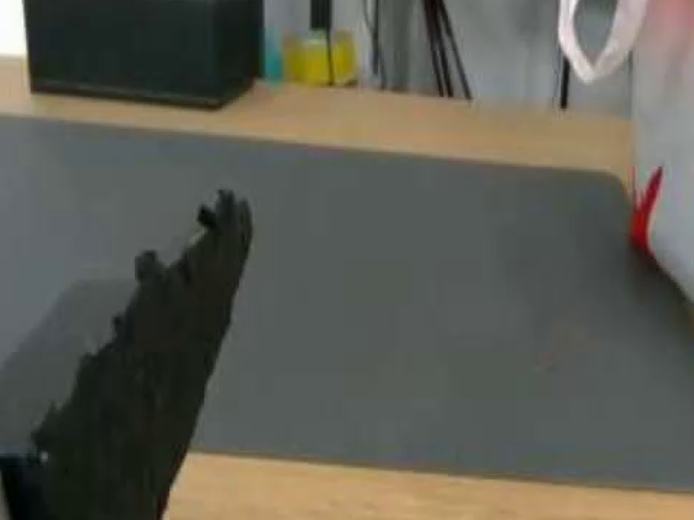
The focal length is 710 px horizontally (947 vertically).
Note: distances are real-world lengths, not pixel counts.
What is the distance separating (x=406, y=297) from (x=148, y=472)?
0.337m

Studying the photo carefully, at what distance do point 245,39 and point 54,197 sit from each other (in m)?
0.340

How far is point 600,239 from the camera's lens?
50.0 cm

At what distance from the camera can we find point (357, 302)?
16.76 inches

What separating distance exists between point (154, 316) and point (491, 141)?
64.9 centimetres

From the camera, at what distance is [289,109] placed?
789 millimetres

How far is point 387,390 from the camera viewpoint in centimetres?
35.0

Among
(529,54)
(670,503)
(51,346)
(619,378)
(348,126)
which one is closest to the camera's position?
(51,346)

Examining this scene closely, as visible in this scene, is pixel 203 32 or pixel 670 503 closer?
pixel 670 503

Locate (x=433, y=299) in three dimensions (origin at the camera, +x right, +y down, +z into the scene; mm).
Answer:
(54, 18, 425)

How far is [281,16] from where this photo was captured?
53.72 inches

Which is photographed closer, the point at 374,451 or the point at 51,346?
the point at 51,346

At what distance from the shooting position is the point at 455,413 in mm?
333

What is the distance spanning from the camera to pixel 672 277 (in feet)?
1.322

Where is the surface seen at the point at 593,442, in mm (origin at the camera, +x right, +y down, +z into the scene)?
(114, 64, 312)

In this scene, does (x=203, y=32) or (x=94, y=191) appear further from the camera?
(x=203, y=32)

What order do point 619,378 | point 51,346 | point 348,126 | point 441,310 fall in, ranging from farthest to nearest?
point 348,126, point 441,310, point 619,378, point 51,346

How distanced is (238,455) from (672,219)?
0.245m

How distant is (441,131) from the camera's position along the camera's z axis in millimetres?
743

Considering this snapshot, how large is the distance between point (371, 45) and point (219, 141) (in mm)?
1377

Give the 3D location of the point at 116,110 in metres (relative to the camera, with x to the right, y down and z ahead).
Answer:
(-0.225, -0.113, 0.756)

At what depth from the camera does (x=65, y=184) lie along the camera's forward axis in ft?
1.901

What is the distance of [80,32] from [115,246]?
0.364m
